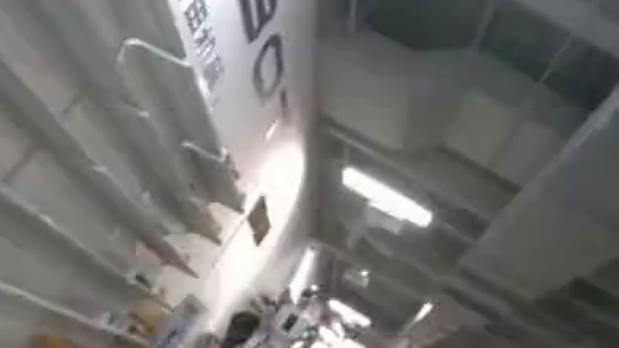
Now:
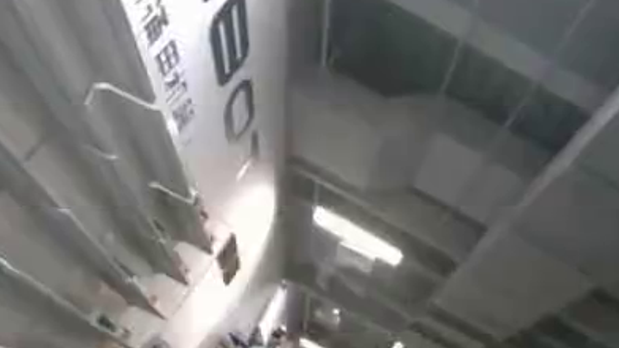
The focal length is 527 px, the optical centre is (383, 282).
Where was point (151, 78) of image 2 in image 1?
[180, 33]
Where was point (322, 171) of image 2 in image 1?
[351, 131]
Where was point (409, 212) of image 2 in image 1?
[439, 172]
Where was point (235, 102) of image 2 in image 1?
[263, 59]
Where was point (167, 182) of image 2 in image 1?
[198, 141]
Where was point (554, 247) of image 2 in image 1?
[589, 207]
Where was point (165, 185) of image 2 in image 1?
[196, 144]
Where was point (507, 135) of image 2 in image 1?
[542, 90]
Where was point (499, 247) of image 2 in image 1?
[531, 207]
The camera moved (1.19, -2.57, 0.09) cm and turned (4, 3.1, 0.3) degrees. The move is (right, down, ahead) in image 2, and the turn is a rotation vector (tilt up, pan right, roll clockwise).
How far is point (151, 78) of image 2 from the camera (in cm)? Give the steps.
In image 1: (180, 33)
Lens distortion: small
With the camera's turn undone = (180, 33) rotated by (-4, -3.1, -0.3) degrees = (152, 73)
Disparity in y = 73 - 78 = -5 px, too small to triangulate
Estimated depth ≈ 214.2 cm
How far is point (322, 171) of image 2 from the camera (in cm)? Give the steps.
In image 1: (351, 131)
Lens distortion: small
With the camera's turn undone = (351, 131) rotated by (-4, -3.1, -0.3) degrees = (322, 170)
Disparity in y = 170 - 171 = -1 px, too small to triangulate
Estimated depth ≈ 559.0 cm
